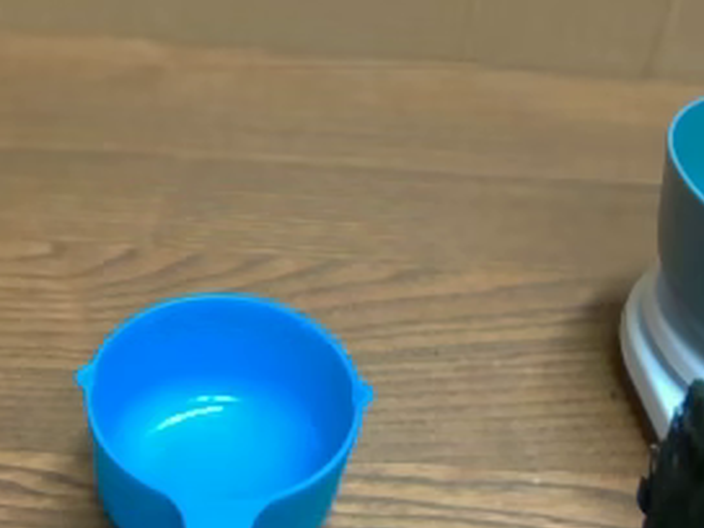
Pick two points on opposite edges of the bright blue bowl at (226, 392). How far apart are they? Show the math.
True size ≈ 8.9 cm
Opposite edges: (111, 519), (345, 356)
Size in the image = √((345 − 111)² + (519 − 356)²) = 285 px
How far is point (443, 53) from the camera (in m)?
0.633
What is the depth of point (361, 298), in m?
0.384
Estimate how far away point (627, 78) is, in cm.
62.8
